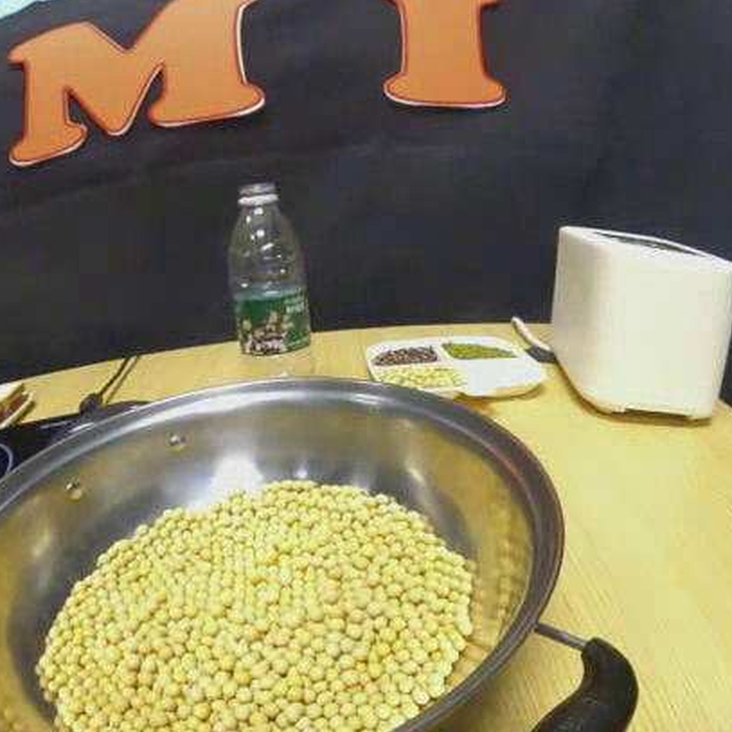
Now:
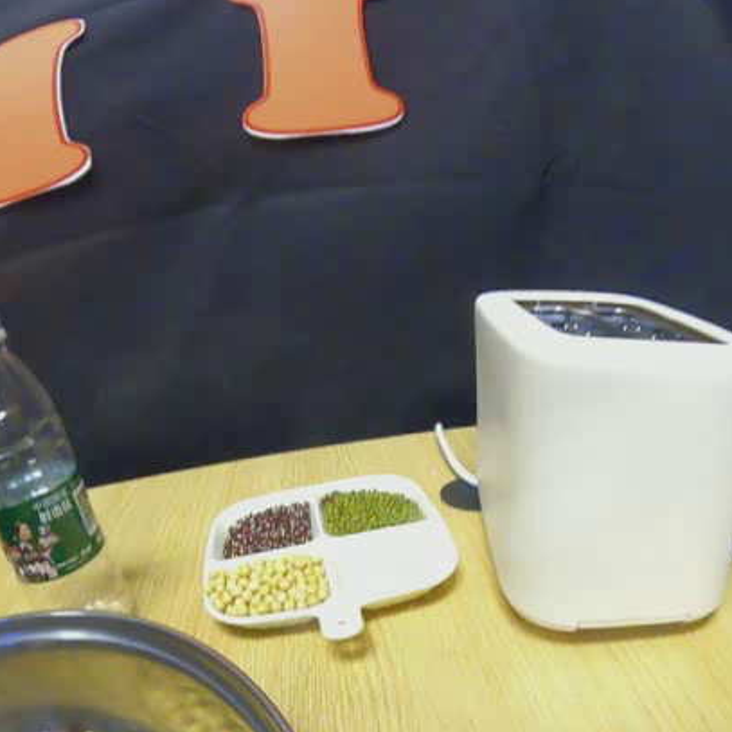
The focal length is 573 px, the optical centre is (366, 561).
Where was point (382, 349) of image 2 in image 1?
[473, 266]
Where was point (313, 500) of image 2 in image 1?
[435, 345]
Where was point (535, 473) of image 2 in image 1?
[601, 318]
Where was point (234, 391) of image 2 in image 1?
[357, 284]
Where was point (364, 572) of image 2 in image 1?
[486, 378]
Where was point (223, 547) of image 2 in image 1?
[376, 362]
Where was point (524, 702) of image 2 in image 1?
[594, 443]
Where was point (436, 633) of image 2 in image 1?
[533, 413]
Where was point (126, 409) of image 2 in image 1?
hidden
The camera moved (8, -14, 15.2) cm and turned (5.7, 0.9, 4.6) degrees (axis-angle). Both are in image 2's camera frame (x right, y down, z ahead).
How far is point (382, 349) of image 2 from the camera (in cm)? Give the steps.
Match in image 1: (473, 266)
Lens distortion: too large to triangulate
Estimated depth ~ 54.1 cm
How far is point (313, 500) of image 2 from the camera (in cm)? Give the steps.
Match in image 1: (435, 345)
Lens distortion: too large to triangulate
Estimated depth ~ 38.8 cm
